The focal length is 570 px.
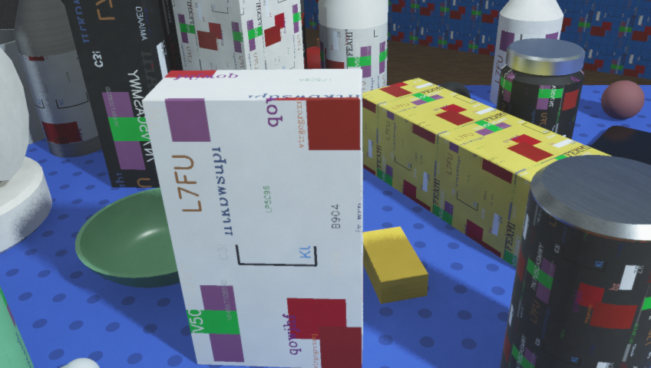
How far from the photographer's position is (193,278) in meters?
0.29

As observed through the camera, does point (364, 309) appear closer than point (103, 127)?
Yes

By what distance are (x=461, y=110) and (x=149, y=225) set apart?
25.8 centimetres

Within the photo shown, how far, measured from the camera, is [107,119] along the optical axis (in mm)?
467

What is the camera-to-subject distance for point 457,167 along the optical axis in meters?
0.40

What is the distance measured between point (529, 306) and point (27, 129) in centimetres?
40.2

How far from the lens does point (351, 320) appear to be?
0.963 ft

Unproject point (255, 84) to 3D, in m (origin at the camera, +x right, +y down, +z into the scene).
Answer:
(-0.031, -0.044, 0.250)

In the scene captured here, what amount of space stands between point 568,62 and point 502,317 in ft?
0.68

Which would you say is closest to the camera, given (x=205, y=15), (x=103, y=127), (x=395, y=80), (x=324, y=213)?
(x=324, y=213)

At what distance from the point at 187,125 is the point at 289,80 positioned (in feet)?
0.16

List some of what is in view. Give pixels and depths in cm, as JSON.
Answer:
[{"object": "box", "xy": [265, 211], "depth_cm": 26.4}, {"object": "block", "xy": [393, 266], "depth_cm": 36.1}, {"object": "ball", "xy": [622, 100], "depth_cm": 56.2}]

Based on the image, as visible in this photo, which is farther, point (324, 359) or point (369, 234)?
point (369, 234)

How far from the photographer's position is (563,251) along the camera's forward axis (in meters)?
0.23

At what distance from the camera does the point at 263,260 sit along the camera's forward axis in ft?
0.91

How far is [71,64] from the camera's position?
519 millimetres

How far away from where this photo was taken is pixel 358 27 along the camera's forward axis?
20.40 inches

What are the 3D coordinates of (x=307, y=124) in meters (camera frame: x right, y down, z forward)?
(-0.008, -0.025, 0.240)
